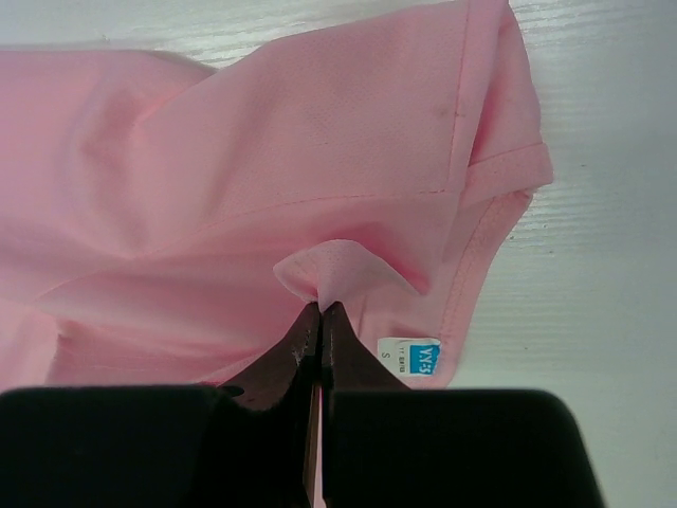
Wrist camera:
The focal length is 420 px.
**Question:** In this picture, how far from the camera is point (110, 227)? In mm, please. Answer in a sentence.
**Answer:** The estimated depth of point (110, 227) from the camera is 188 mm.

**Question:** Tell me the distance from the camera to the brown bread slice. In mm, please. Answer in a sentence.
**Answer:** I don't see the brown bread slice anywhere in the frame.

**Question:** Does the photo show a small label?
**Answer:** Yep.

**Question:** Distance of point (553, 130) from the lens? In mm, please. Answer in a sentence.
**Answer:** The distance from the camera to point (553, 130) is 152 mm.

